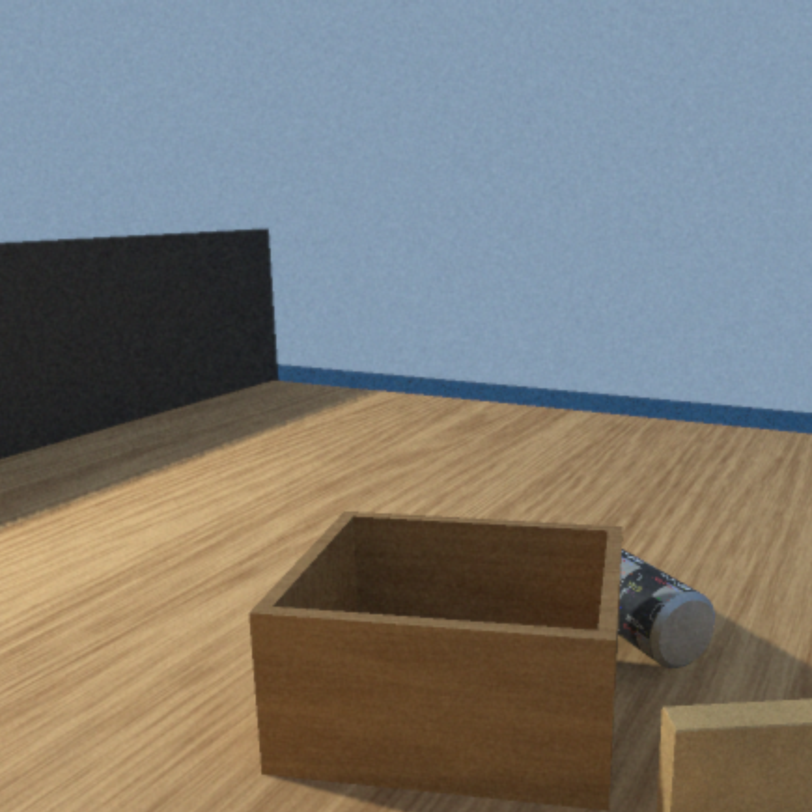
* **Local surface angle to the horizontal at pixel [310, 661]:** 90°
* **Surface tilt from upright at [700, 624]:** 0°
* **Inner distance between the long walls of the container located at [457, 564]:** 13.6 cm
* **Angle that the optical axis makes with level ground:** 13°
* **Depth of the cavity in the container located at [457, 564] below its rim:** 8.5 cm
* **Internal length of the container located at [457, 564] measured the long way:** 16.6 cm
